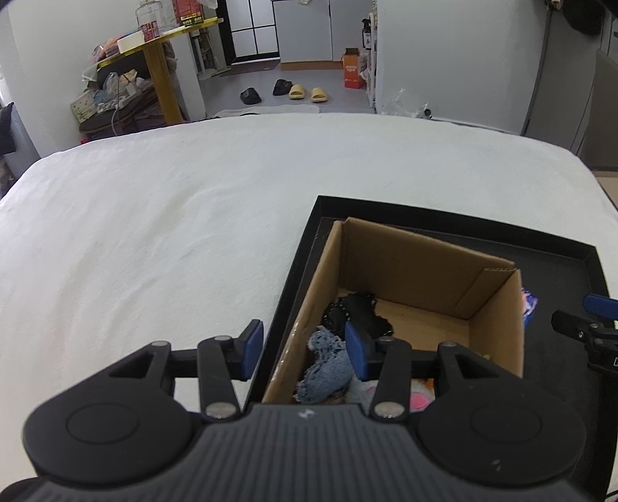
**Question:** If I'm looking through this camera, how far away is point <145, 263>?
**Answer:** 13.7 inches

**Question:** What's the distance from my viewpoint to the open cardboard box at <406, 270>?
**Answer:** 9.1 inches

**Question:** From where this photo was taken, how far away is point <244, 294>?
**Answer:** 12.1 inches

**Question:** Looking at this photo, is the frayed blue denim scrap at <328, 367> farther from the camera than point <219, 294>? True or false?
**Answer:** False

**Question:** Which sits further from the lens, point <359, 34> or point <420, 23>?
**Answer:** Point <359, 34>

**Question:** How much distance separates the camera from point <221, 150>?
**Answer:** 20.2 inches

